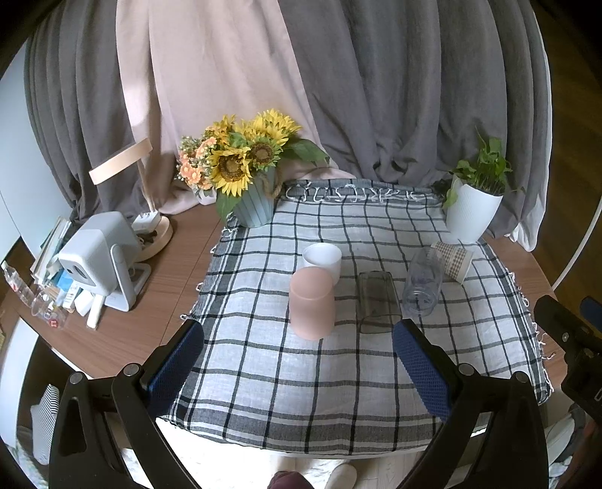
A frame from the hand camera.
[request] the pink cup at column 310, row 292, width
1. 6.1 centimetres 2. 28.8 centimetres 3. 13.2 centimetres
[reply] 1
[request] What's the range from the camera to the checked cloth at column 260, row 386?
1. 17.1 centimetres 2. 9.9 centimetres 3. 29.8 centimetres 4. 5.7 centimetres
[reply] 3
[request] What depth does the camera see the pink cup at column 310, row 292 at?
1. 59.1 centimetres 2. 29.0 centimetres 3. 244.9 centimetres 4. 120.3 centimetres
[reply] 2
